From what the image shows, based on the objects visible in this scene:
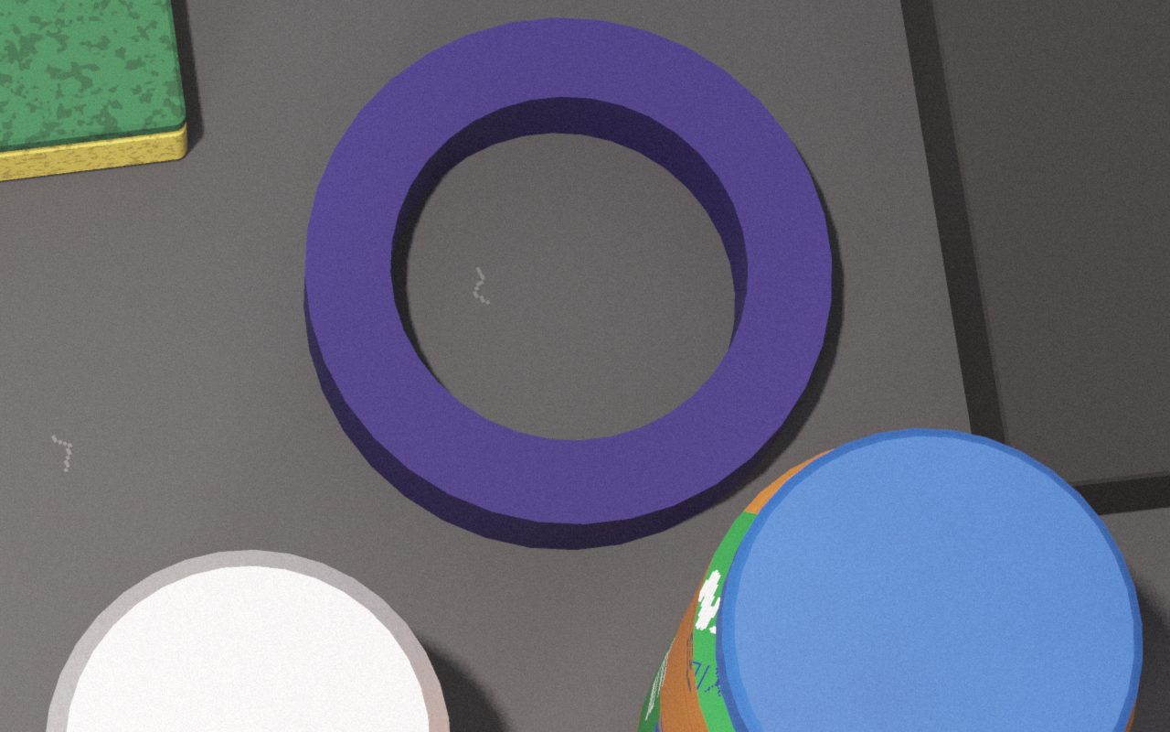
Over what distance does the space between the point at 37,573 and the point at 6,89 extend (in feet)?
0.336

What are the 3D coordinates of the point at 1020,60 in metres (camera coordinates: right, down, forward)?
(0.093, -0.065, 0.854)

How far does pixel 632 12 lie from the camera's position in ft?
2.906

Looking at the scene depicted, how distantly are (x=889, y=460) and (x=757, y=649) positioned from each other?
0.042 meters

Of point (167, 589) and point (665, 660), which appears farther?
point (665, 660)

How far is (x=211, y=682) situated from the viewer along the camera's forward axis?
0.726 meters

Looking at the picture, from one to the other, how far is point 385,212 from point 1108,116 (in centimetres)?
15.6

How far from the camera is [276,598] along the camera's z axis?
0.732m

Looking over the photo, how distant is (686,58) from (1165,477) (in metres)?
0.136

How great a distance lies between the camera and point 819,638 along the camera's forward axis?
703mm

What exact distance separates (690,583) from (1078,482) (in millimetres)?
86

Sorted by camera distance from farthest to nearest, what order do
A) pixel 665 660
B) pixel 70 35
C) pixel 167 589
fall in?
pixel 70 35, pixel 665 660, pixel 167 589

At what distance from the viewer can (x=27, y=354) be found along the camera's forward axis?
2.801ft

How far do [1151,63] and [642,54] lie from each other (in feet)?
0.359

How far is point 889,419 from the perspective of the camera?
2.838 ft

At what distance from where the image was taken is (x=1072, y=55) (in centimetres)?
85.5

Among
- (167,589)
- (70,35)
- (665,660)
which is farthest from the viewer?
(70,35)

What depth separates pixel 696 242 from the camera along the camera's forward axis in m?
0.872

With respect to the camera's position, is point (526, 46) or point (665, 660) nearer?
point (665, 660)

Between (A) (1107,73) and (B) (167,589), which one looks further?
(A) (1107,73)

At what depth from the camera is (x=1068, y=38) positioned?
856 mm

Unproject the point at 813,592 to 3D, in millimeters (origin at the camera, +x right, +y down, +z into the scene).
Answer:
(40, 40, 705)

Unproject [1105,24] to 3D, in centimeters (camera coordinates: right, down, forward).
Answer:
(11.2, -7.4, 85.8)
